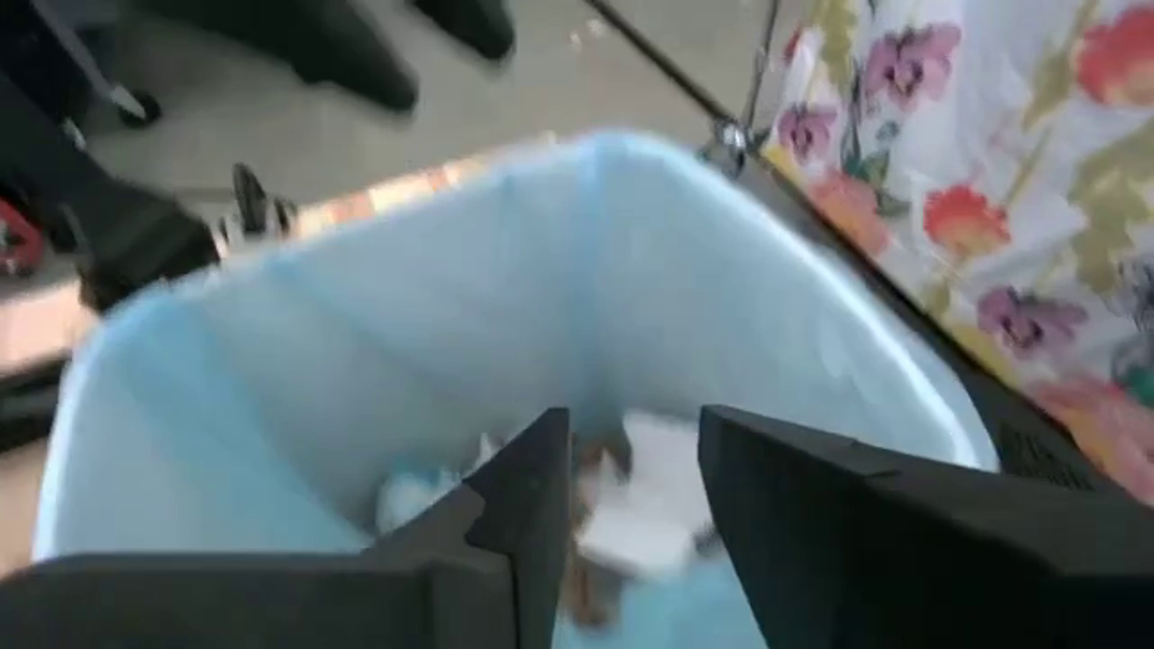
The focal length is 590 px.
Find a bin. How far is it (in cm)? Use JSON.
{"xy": [590, 285], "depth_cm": 27.1}
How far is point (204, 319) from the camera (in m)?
0.197
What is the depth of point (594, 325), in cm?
29.1
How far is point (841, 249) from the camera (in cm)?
144.7
